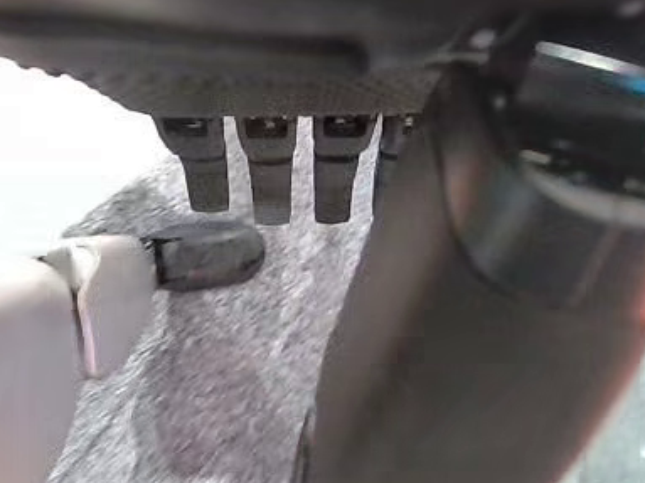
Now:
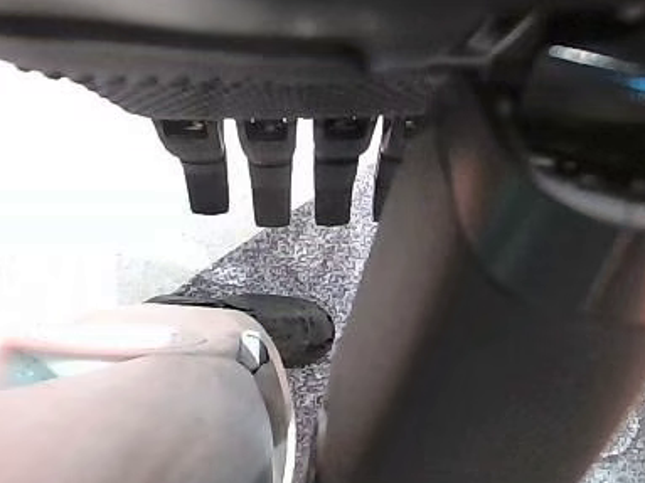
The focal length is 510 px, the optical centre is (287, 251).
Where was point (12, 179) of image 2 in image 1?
out of view
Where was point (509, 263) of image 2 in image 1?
on the gripper
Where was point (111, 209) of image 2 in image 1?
out of view
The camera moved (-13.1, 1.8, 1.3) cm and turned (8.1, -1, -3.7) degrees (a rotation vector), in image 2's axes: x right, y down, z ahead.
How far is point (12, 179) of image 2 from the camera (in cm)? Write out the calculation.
In image 1: out of view, so can't triangulate
Estimated depth ≈ 53.1 cm
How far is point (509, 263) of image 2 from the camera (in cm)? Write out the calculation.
In image 1: it moves with the camera, so can't triangulate
Estimated depth ≈ 5.7 cm
